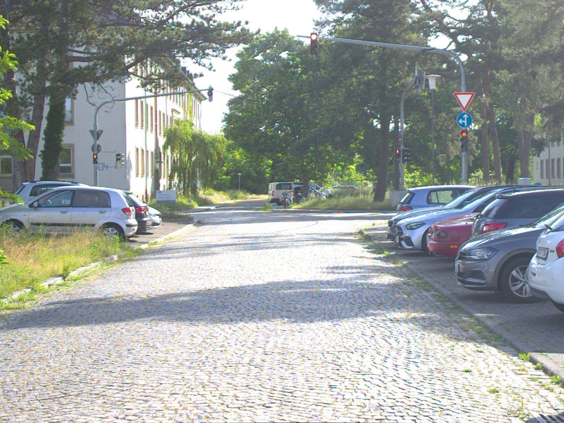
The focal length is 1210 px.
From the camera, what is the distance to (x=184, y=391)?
8943 mm

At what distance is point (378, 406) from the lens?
852 cm

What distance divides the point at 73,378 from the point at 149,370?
2.14ft

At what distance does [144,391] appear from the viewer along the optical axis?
916cm

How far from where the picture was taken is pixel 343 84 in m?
74.1

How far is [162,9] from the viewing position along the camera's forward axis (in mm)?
52632

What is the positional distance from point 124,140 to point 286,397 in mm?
71943

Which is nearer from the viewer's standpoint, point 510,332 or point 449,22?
point 510,332

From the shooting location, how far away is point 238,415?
807cm

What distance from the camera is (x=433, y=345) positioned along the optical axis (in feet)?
38.1

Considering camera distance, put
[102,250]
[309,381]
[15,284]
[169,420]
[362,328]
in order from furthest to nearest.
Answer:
[102,250], [15,284], [362,328], [309,381], [169,420]

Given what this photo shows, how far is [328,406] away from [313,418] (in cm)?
45

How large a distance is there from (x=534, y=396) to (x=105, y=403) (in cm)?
325

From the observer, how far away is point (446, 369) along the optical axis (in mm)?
10144

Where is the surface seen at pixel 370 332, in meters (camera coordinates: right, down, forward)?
(0.94, 1.28, 12.76)

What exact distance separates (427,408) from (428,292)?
9.56m

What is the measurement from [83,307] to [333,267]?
761 cm

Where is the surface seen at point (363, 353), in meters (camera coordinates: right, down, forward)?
(0.75, 1.28, 10.97)

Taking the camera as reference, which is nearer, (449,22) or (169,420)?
(169,420)

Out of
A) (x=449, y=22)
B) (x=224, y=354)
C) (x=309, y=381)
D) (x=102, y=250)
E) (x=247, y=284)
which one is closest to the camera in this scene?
(x=309, y=381)

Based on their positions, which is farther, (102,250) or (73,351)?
(102,250)

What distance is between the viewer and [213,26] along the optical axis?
161 feet

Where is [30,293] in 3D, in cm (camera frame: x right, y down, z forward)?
(-353, 115, 1702)
